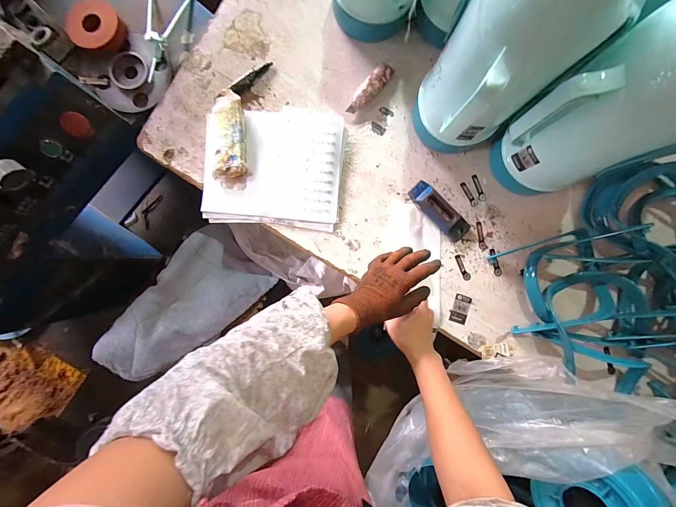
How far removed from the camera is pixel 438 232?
611mm

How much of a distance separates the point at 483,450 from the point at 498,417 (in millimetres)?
222

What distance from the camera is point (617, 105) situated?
0.369m

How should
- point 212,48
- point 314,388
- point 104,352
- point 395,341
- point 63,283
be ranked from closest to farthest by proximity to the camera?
1. point 314,388
2. point 395,341
3. point 212,48
4. point 104,352
5. point 63,283

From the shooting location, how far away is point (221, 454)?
0.742 feet

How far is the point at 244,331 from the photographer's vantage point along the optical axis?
315 mm

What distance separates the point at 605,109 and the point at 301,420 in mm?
511

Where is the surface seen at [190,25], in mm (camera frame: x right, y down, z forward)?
(-299, -462, 628)

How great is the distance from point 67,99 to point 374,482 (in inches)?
35.12

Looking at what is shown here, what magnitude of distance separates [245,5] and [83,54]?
0.330 meters

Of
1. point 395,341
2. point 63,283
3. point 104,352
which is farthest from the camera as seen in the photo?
point 63,283

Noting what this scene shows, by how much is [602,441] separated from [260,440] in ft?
1.739

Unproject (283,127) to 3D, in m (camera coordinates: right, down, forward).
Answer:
(-0.107, -0.247, 0.606)

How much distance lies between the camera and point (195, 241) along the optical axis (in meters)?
0.771

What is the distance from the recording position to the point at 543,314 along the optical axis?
574mm

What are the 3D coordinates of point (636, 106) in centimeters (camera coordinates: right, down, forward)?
(34.1, -16.9, 35.4)

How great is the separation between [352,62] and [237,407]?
633 mm

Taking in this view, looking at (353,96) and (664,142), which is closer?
(664,142)

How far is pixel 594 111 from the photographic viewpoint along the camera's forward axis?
1.290 ft

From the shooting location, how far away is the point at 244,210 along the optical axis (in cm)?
58.4

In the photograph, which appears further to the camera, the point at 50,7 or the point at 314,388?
the point at 50,7

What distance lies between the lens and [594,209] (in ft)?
1.993

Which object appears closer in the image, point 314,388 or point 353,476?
point 314,388
